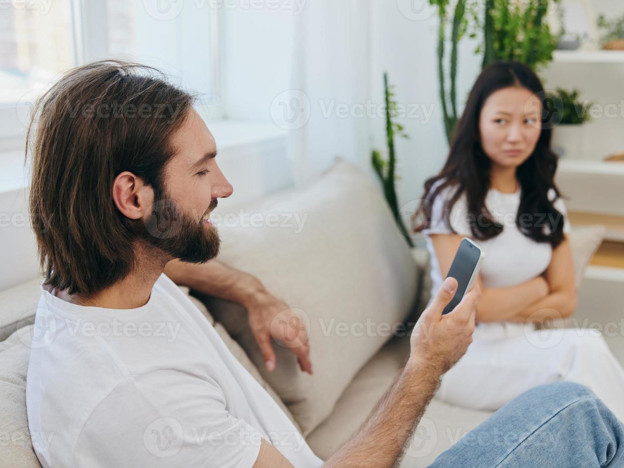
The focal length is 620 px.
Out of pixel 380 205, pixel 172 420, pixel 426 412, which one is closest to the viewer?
pixel 172 420

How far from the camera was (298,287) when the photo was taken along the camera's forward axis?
52.7 inches

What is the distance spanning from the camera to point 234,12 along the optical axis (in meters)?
2.16

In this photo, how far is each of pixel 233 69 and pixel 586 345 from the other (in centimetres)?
148

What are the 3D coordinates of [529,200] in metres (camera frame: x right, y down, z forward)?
(0.59, -0.09, 1.70)

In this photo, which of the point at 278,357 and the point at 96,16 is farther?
the point at 96,16

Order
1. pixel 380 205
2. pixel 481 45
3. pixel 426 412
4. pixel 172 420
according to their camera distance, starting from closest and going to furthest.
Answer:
pixel 172 420 < pixel 426 412 < pixel 380 205 < pixel 481 45

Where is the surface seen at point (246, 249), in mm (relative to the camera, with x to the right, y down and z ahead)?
(-137, 31, 1302)

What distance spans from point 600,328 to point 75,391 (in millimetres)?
2333

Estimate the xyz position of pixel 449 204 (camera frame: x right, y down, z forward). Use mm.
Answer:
(350, -75, 1591)

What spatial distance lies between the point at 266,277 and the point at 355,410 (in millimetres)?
375

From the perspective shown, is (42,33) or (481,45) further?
(481,45)

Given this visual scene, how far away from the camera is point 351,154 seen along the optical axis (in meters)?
2.17

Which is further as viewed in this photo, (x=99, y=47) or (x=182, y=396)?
(x=99, y=47)

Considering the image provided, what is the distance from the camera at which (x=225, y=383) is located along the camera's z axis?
2.93 ft

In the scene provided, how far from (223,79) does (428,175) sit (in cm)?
91

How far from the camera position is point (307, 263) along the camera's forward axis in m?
1.40

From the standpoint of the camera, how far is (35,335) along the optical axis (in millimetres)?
867

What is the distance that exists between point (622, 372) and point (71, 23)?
1.59 metres

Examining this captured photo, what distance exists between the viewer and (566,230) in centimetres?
174

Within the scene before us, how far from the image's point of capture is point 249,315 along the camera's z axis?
1.20m

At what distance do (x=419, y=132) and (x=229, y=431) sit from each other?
1950 millimetres

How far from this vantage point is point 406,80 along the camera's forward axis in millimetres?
2505
